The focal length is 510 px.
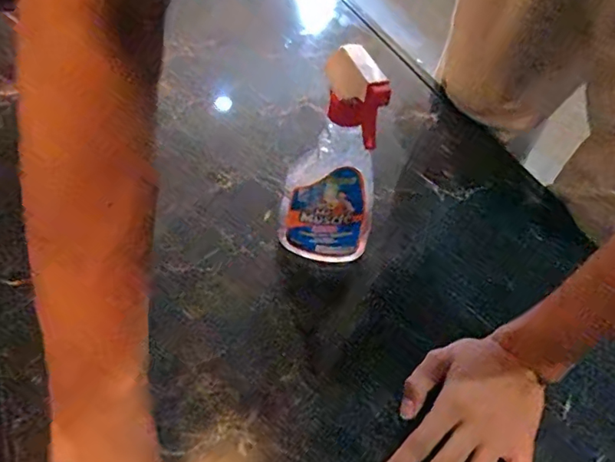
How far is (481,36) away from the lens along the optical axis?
0.625 meters

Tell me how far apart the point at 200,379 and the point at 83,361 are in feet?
0.514

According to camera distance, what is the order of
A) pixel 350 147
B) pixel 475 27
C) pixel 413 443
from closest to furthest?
pixel 413 443
pixel 350 147
pixel 475 27

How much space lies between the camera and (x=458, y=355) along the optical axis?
1.438ft

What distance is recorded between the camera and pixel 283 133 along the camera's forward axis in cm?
65.2

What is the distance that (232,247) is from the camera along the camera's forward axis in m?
0.523

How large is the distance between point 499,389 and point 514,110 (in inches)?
14.65

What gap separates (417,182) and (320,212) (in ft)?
0.584

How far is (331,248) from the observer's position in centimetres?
51.1

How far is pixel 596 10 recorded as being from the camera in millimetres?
510

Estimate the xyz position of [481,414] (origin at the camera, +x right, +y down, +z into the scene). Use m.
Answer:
(0.139, 0.146, 0.405)

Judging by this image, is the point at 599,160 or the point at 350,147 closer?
the point at 350,147

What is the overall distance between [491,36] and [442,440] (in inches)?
18.13

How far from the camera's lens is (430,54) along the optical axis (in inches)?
87.24

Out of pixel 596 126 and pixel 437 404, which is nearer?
pixel 437 404

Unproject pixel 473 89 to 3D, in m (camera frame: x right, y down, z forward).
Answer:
(0.218, -0.186, 0.666)

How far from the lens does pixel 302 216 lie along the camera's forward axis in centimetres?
49.0

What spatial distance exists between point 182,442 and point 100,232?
0.187 metres

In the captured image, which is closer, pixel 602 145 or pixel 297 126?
pixel 602 145

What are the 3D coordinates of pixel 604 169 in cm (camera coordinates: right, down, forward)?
(31.5, -6.5, 53.7)

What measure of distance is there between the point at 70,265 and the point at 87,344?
0.154ft

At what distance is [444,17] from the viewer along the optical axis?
218.6 centimetres

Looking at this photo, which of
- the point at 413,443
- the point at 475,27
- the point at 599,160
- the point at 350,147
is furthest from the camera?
the point at 475,27
